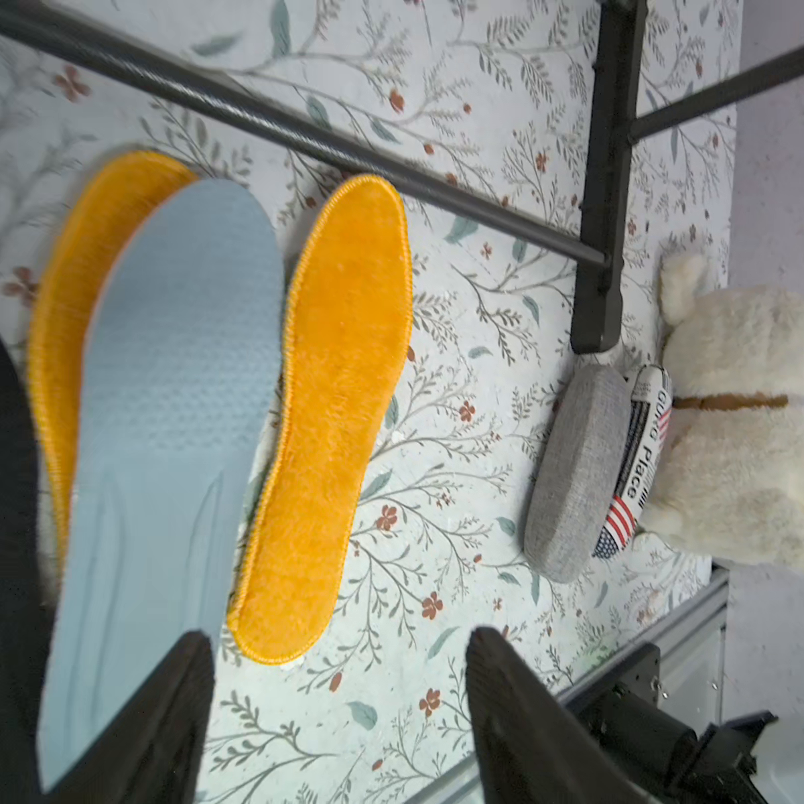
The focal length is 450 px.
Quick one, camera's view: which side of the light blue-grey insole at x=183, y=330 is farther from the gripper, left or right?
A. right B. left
B
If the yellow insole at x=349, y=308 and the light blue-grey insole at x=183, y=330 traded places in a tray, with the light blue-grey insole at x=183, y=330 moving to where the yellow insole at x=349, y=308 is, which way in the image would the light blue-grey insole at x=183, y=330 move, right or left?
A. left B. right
B
